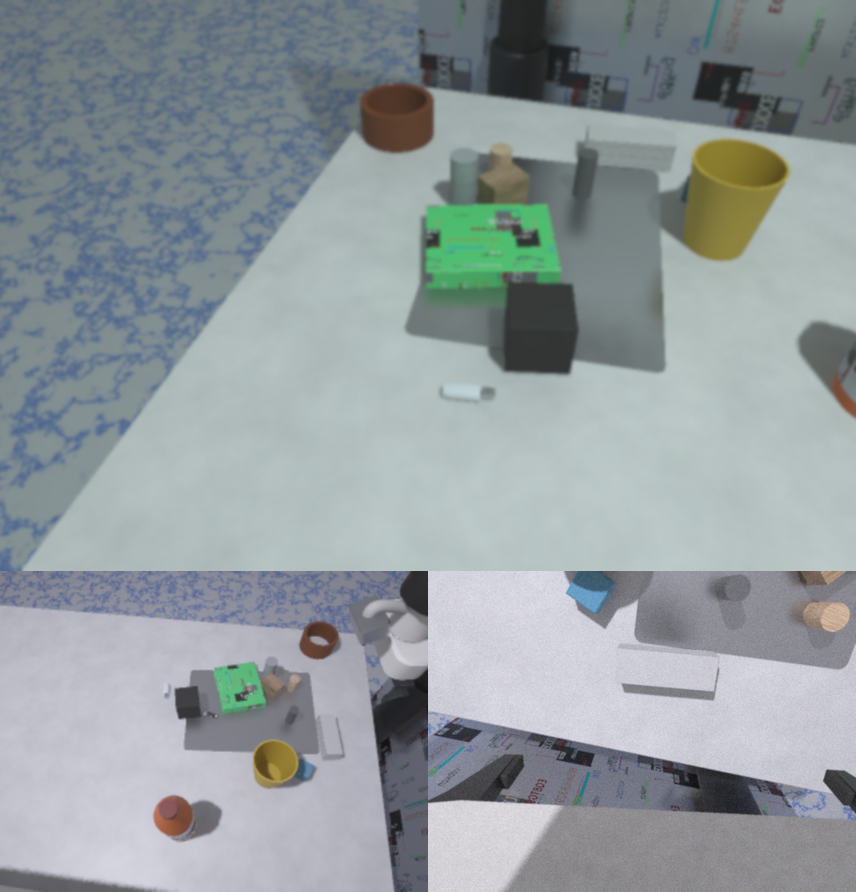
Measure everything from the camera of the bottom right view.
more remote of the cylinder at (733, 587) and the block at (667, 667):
The block
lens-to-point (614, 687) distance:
0.390 m
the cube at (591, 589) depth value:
0.319 m
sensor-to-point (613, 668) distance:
0.381 m
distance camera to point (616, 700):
0.396 m
